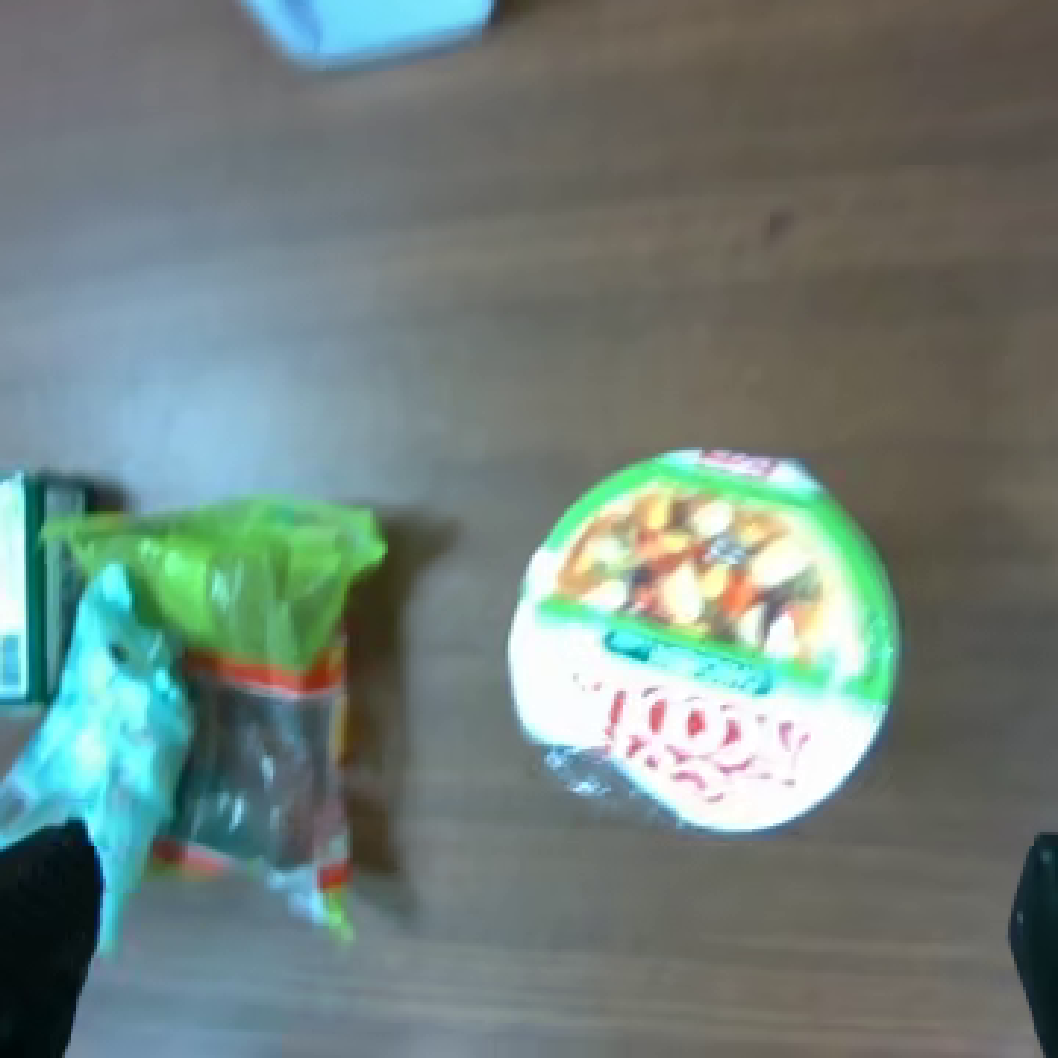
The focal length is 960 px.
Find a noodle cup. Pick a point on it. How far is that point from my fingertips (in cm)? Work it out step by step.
Where the fingertips would meet: pixel (553, 876), depth ≈ 9.5 cm
Noodle cup: pixel (706, 633), depth ≈ 23.7 cm
Ahead = object depth - fingertip depth = 23.7 - 9.5 = 14.2 cm
Right of the fingertips ≈ 3.8 cm
Down from the fingertips ≈ -0.8 cm
Straight-line distance = √(ahead² + right² + down²) = √(14.2² + 3.8² + (-0.8)²) = 14.7 cm
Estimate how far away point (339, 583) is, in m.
0.345
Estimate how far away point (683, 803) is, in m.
0.237
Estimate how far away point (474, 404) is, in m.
0.367
